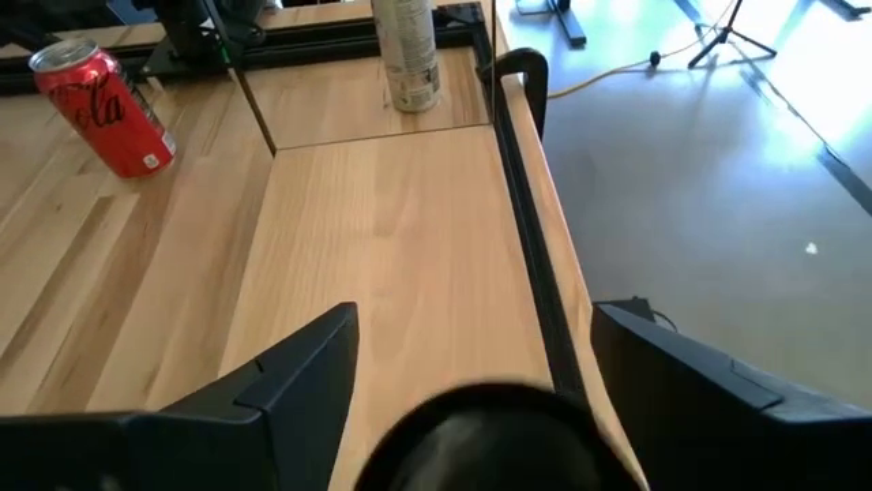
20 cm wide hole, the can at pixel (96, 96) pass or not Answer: yep
